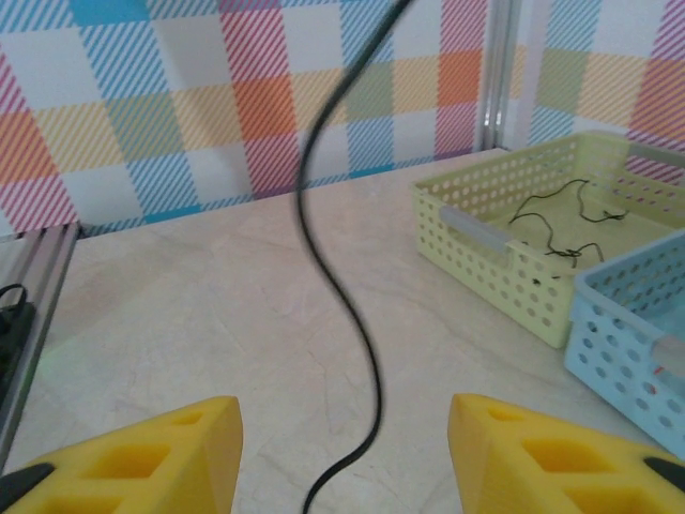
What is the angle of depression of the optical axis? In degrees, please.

32°

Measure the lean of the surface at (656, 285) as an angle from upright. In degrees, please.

3°

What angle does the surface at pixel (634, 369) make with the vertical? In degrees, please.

5°

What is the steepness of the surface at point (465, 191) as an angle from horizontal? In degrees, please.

86°

